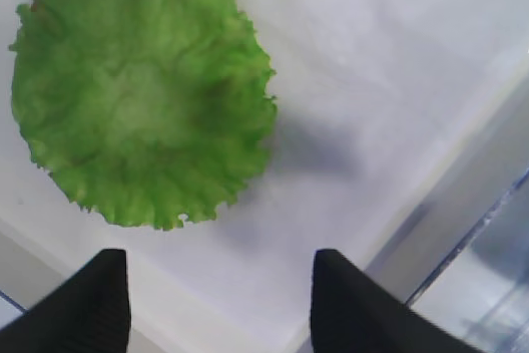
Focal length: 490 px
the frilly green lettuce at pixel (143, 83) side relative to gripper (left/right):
left
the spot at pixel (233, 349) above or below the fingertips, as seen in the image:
below
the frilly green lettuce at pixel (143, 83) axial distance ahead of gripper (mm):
90
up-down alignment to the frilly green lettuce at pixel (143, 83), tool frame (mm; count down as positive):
-30
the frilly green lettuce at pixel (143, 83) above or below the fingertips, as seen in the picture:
above
